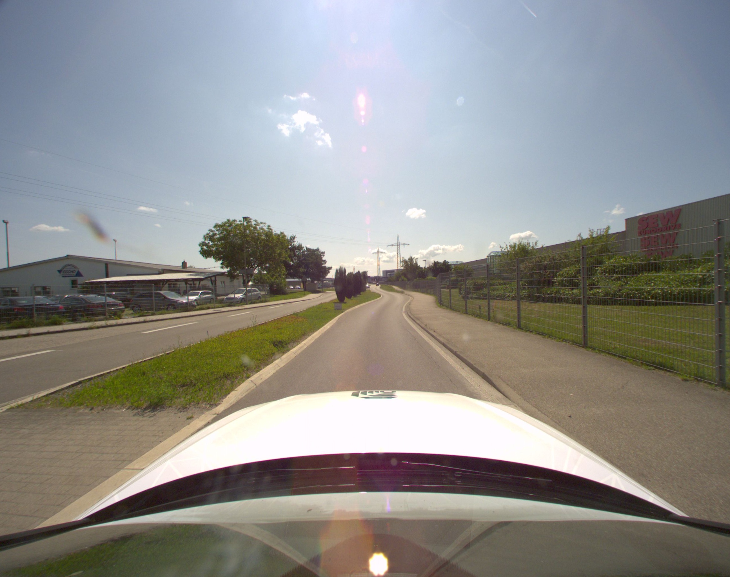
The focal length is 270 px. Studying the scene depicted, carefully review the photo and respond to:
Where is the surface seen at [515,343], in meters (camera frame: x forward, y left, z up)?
(6.12, -3.25, -1.25)

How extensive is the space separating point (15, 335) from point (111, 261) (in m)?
31.4

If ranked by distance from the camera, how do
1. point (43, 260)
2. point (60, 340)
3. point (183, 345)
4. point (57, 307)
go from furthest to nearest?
point (43, 260) > point (57, 307) > point (60, 340) > point (183, 345)

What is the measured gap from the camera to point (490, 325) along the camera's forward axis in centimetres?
883

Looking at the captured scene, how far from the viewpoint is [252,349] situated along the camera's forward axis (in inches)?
241

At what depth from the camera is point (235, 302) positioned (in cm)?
2475

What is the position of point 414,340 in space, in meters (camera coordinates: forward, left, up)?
(7.56, -1.24, -1.46)

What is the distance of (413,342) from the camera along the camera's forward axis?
7255mm

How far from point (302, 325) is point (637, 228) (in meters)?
65.4

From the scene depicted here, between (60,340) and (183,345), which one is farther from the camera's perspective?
(60,340)

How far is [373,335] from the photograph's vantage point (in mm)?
8561

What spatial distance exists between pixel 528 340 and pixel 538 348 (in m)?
0.69

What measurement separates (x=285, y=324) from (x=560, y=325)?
899 centimetres

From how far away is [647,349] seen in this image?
467 centimetres

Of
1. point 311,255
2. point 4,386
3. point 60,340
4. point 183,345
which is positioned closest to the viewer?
point 4,386

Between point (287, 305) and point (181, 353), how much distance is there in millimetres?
18450

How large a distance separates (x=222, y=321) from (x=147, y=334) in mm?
3866

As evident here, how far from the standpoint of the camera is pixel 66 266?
1335 inches

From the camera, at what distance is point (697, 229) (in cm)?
4061

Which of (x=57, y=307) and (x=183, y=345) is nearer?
(x=183, y=345)

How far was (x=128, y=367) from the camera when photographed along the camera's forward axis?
5195 mm

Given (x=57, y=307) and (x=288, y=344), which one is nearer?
(x=288, y=344)

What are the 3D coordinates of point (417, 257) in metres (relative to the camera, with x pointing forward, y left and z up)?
(73.82, -12.79, 7.76)
